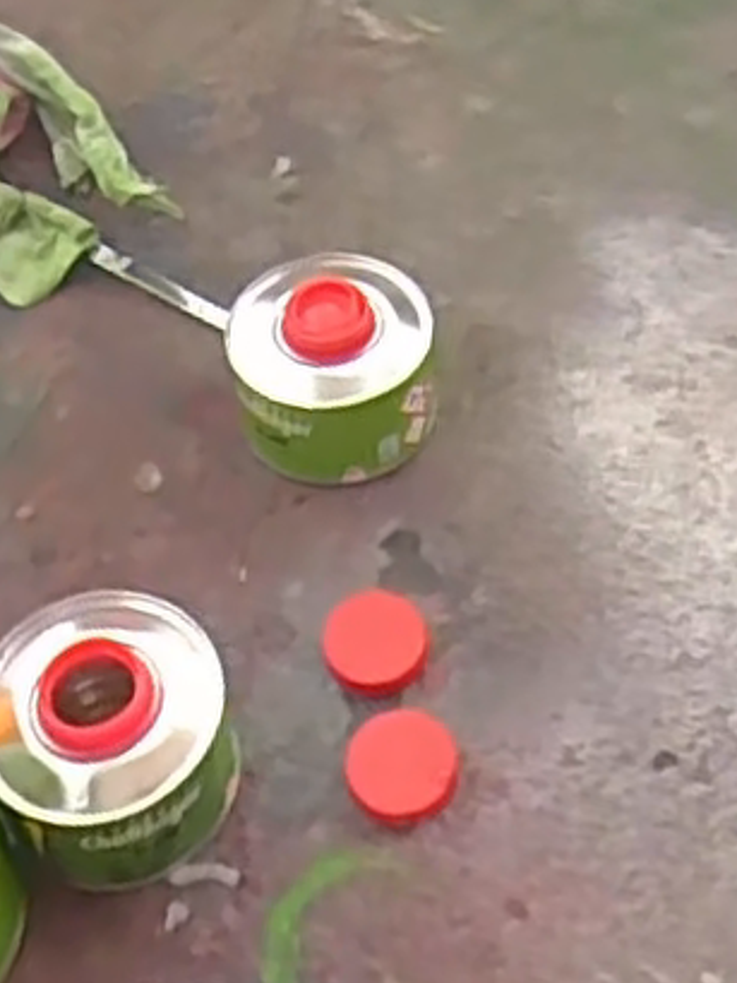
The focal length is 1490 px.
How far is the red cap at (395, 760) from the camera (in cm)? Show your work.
Edges: (400, 707), (400, 826)
True size ≈ 5.0 cm
Apparent size = 826 - 707 = 119 px
Depth = focal length · true size / apparent size = 1490 · 5.0 / 119 = 62.6 cm
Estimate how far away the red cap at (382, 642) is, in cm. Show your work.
Edges: (320, 642), (431, 642)
True size ≈ 5.0 cm
Apparent size = 431 - 320 = 111 px
Depth = focal length · true size / apparent size = 1490 · 5.0 / 111 = 67.1 cm
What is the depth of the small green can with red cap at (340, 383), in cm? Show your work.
Edges: (328, 252), (327, 486)
True size ≈ 11.7 cm
Apparent size = √((328 - 327)² + (486 - 252)²) = 234 px
Depth = focal length · true size / apparent size = 1490 · 11.7 / 234 = 74.5 cm
